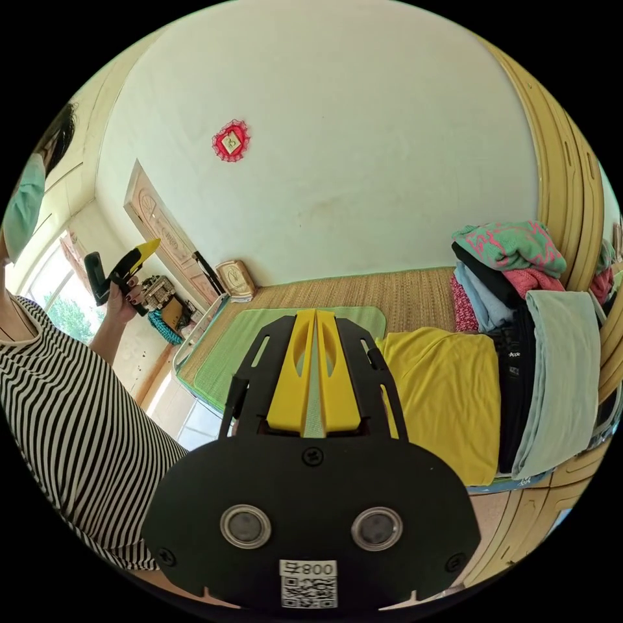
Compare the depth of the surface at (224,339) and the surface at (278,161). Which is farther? the surface at (224,339)
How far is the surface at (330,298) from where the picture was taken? approx. 95.9 cm
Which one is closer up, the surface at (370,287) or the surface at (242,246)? the surface at (370,287)
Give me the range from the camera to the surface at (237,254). approx. 120.0 cm
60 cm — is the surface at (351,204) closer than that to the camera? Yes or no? no
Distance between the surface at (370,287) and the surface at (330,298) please approx. 21.2 cm
